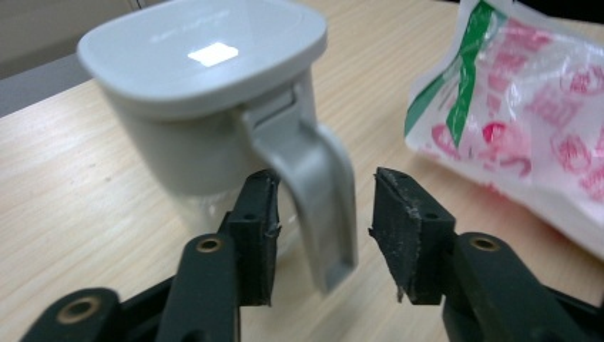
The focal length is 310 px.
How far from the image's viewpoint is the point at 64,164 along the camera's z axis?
0.821ft

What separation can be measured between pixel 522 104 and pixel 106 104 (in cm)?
35.4

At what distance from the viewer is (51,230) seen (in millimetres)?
202

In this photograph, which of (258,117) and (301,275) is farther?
(301,275)

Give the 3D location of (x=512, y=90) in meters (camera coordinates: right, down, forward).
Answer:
(0.122, -0.047, 0.178)

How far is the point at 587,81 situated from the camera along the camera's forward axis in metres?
0.17

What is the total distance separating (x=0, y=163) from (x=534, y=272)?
38.9cm

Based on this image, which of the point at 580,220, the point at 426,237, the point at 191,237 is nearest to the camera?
the point at 426,237

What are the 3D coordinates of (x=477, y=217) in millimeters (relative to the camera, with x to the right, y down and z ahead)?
(103, 27, 179)

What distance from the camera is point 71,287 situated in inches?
6.77

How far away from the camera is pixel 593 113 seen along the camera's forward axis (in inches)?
6.60

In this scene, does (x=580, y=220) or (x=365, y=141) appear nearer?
(x=580, y=220)

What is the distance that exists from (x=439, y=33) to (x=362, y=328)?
343mm

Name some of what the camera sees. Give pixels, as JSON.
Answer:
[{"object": "jug", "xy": [207, 91]}]

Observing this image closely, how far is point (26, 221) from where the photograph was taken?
0.689 feet

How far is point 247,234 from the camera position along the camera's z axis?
0.07 metres

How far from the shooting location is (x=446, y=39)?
0.35m

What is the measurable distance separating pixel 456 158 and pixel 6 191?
316mm
